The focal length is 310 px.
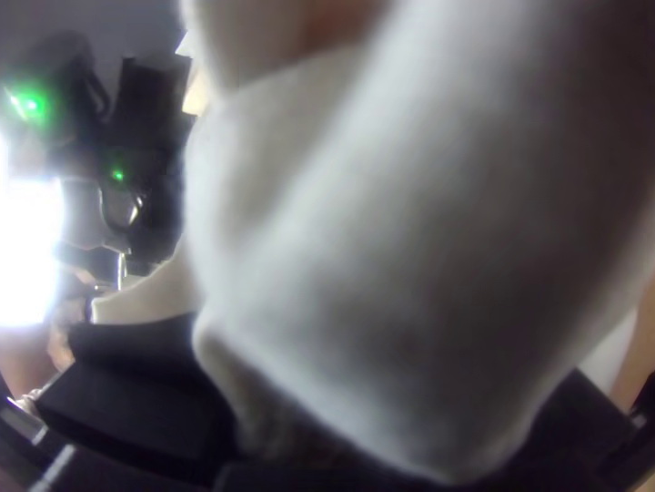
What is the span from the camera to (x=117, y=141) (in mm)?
162

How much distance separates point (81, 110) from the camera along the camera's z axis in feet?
0.469

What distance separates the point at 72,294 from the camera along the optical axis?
5.891 feet

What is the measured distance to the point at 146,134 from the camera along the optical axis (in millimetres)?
164

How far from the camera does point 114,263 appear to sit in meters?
0.515
